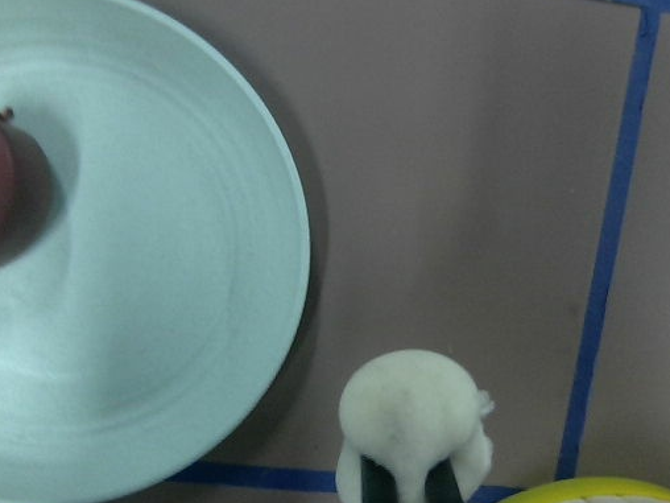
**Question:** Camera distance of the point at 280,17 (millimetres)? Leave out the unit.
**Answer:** 258

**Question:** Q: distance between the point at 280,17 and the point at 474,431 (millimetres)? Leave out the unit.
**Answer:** 185

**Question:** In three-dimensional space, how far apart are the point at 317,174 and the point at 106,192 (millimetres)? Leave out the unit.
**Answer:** 86

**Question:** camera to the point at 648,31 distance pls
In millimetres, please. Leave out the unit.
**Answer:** 275

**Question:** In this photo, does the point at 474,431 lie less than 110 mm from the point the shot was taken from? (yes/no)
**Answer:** no

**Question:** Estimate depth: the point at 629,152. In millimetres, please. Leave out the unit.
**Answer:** 277

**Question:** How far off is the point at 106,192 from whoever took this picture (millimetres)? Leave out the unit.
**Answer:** 252

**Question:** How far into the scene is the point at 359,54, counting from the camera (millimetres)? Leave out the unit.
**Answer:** 262

